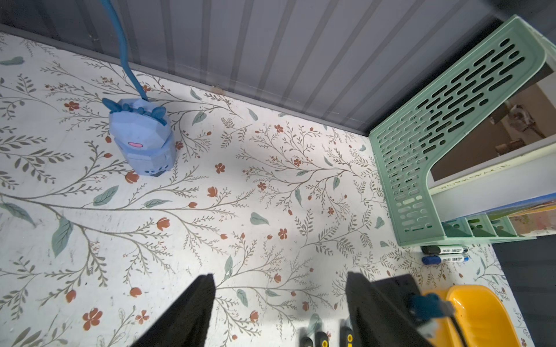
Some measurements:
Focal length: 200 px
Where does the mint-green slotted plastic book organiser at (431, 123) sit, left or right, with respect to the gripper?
right

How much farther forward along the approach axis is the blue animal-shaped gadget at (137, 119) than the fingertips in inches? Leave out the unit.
5.3

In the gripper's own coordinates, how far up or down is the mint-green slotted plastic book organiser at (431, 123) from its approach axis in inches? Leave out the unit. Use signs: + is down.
-0.2

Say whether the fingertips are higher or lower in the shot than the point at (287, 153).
lower

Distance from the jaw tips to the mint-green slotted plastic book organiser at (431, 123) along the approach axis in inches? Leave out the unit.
11.4

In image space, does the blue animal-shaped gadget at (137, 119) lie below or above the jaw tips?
above

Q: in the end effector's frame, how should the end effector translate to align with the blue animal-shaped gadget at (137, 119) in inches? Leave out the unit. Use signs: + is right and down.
-5.5, -1.8

